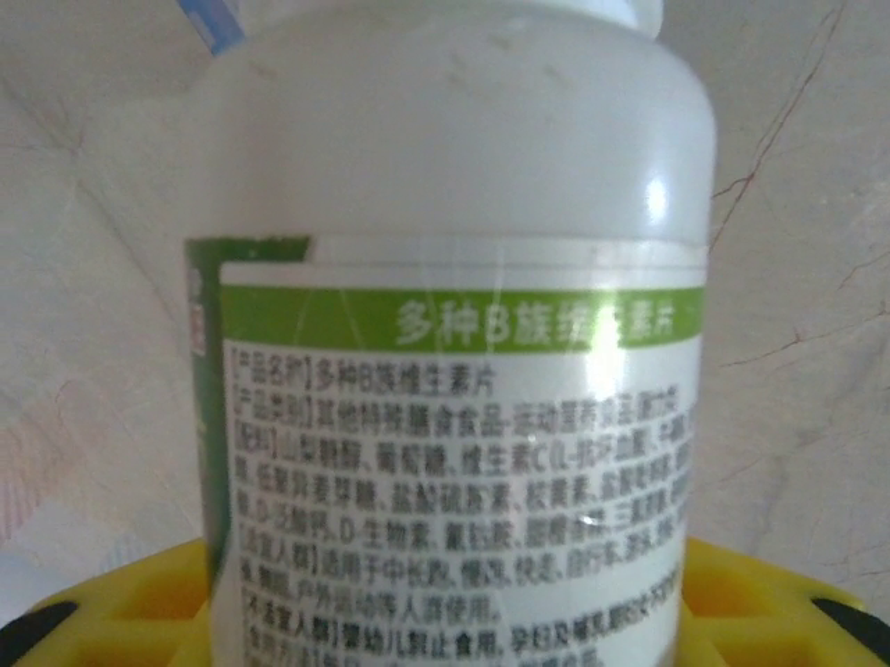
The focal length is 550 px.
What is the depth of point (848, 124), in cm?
8.3
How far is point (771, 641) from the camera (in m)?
0.056
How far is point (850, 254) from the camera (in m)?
0.096
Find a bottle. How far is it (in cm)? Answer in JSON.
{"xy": [449, 198], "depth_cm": 4.5}
